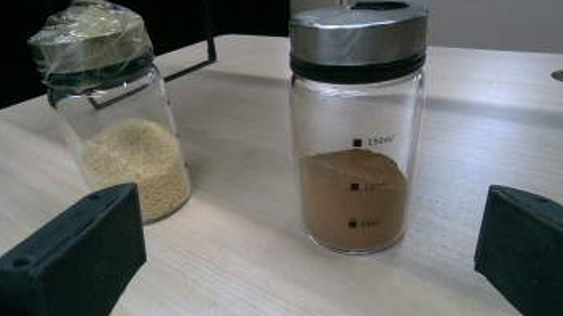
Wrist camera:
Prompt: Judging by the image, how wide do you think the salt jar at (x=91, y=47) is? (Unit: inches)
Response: Approximately 2.3 in.

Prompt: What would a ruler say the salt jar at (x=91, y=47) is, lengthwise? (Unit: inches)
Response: My estimate is 4.8 in.

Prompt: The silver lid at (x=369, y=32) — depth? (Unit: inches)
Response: Somewhere near 4.7 in.

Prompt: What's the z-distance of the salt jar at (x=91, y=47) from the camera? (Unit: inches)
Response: The depth is 6.1 in.

